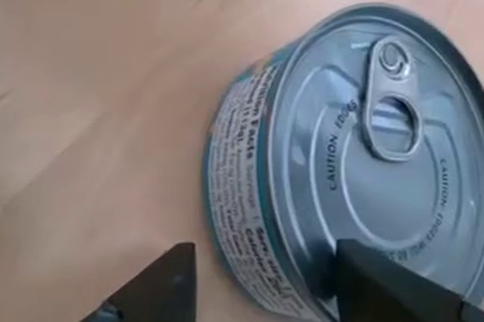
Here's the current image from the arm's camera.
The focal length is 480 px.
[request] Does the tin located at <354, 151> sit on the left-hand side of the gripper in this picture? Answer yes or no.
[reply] No.
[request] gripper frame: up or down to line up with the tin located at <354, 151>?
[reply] Move the gripper up.
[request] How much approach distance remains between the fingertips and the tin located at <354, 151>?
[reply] About 13 millimetres, forward only.
